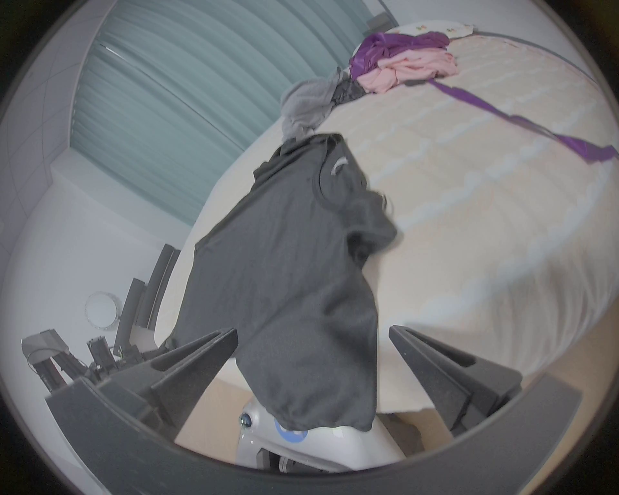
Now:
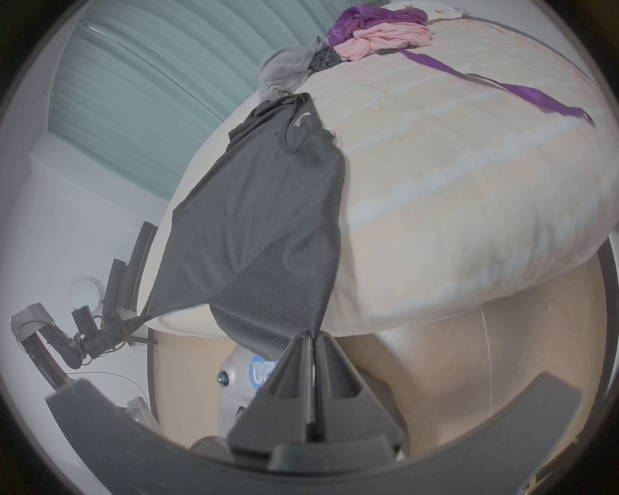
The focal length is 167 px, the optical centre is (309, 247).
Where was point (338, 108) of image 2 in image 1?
[380, 156]
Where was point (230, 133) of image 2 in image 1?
[255, 172]
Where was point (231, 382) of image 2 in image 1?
[254, 424]
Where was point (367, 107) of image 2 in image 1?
[416, 158]
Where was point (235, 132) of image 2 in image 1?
[260, 171]
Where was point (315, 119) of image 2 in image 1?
[356, 169]
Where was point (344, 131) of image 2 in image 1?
[394, 191]
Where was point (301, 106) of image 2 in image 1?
[333, 147]
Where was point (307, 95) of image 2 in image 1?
[338, 136]
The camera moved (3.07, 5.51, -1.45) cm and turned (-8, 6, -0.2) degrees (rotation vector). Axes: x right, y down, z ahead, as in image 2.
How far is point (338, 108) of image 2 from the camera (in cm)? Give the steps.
In image 1: (380, 156)
Lens distortion: too large to triangulate
Depth by eye ≈ 19.3 cm
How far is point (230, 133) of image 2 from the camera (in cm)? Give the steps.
In image 1: (255, 172)
Lens distortion: too large to triangulate
Depth by eye ≈ 35.5 cm
